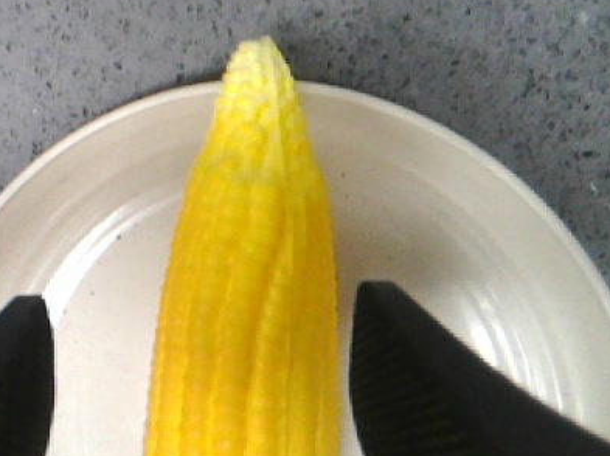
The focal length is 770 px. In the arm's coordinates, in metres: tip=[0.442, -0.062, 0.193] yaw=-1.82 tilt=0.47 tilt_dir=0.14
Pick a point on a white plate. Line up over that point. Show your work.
White plate: pixel (433, 219)
Where the gripper would land: (239, 297)
Gap right in the image ~ 0.047 m
Gap up in the image ~ 0.017 m
Image right, in the arm's axes = (cos(yaw), sin(yaw)) = (cos(-1.82), sin(-1.82)) = (-0.247, -0.969)
Image up, in the arm's axes = (-sin(yaw), cos(yaw)) = (0.969, -0.247)
Move = gap right * image right + gap up * image up = 0.047 * (-0.247, -0.969) + 0.017 * (0.969, -0.247) = (0.005, -0.050) m
New position = tip + move = (0.442, -0.062) + (0.005, -0.050) = (0.447, -0.112) m
Length of the move = sqrt(0.005**2 + (-0.050)**2) = 0.050 m
Lined up before moving (within 0.02 m)? 0.050 >= 0.02, so no
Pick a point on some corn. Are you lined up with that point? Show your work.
Corn: pixel (241, 452)
Where the gripper would land: (239, 297)
Gap right in the image ~ 0.002 m
Gap up in the image ~ -0.031 m
Image right, in the arm's axes = (cos(yaw), sin(yaw)) = (cos(-1.82), sin(-1.82)) = (-0.247, -0.969)
Image up, in the arm's axes = (-sin(yaw), cos(yaw)) = (0.969, -0.247)
Move = gap right * image right + gap up * image up = 0.002 * (-0.247, -0.969) + (-0.031) * (0.969, -0.247) = (-0.031, 0.006) m
New position = tip + move = (0.442, -0.062) + (-0.031, 0.006) = (0.411, -0.056) m
Length of the move = sqrt((-0.031)**2 + 0.006**2) = 0.032 m
Lined up (within 0.02 m)? 0.032 >= 0.02, so no
